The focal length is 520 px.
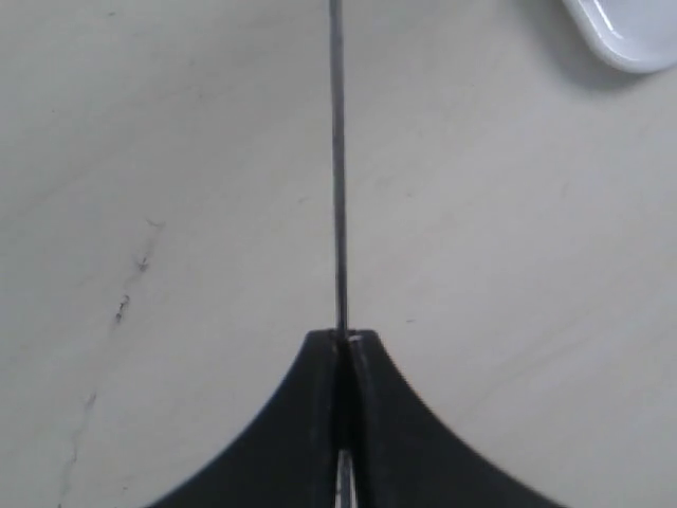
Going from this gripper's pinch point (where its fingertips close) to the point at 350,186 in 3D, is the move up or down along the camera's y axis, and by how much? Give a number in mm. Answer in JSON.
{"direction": "up", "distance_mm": 54}

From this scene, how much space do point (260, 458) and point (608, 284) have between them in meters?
0.25

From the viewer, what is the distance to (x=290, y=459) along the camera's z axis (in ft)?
0.23

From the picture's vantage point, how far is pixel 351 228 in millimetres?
269

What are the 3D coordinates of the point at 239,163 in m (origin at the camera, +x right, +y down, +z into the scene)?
(-0.050, -0.035, 0.269)

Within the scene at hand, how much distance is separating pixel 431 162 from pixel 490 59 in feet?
0.20

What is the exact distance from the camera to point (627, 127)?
267 mm

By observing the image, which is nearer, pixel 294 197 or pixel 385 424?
pixel 385 424

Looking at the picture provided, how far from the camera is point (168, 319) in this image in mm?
270

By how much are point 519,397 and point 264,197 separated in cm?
16.7

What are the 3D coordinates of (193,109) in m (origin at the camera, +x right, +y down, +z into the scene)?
(-0.074, -0.062, 0.269)

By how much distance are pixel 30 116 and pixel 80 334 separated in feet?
0.38

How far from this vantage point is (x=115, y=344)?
0.888 ft

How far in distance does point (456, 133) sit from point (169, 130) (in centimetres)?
14.7

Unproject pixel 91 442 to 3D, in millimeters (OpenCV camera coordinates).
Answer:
(-126, 110, 271)

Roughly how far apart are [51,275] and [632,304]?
298mm

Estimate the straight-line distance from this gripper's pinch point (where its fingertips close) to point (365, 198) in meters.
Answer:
0.16

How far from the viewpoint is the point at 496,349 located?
269 mm

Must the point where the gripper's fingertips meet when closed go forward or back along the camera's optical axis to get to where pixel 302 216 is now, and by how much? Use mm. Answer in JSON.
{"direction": "forward", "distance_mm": 149}

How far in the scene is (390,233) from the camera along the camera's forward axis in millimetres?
269

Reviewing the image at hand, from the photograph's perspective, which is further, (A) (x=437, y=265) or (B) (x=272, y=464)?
(A) (x=437, y=265)

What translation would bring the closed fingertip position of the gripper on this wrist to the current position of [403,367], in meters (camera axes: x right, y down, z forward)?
(0.033, 0.039, 0.150)

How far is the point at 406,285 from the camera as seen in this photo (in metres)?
0.27

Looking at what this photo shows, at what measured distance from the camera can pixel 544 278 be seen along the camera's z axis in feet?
0.88

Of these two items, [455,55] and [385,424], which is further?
[455,55]
